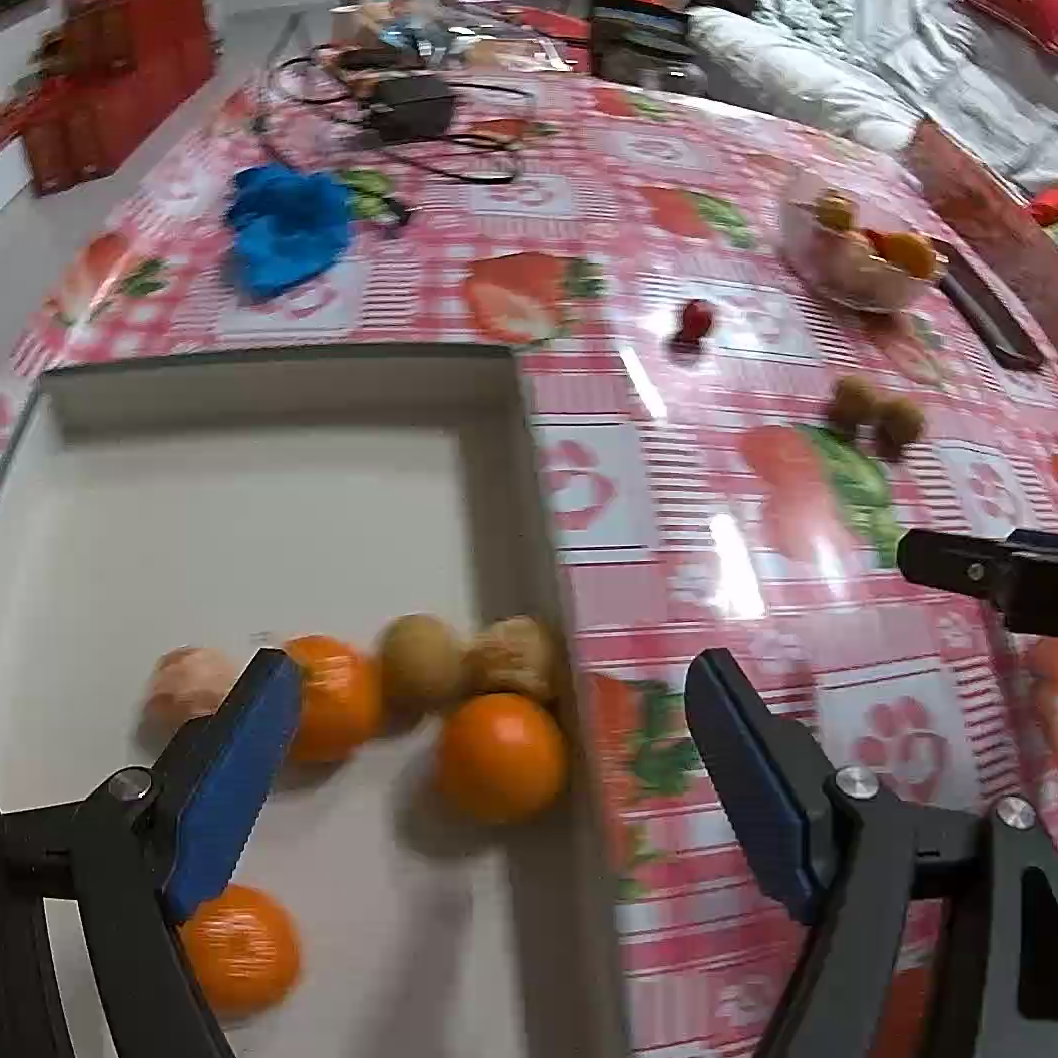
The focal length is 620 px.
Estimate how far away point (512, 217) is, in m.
0.356
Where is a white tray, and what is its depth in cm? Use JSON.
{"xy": [242, 499], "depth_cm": 22.0}
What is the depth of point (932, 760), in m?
0.174
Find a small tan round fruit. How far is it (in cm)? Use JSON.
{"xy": [420, 653], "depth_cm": 16.8}
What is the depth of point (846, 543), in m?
0.231
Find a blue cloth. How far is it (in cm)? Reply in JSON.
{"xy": [293, 223], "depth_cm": 32.2}
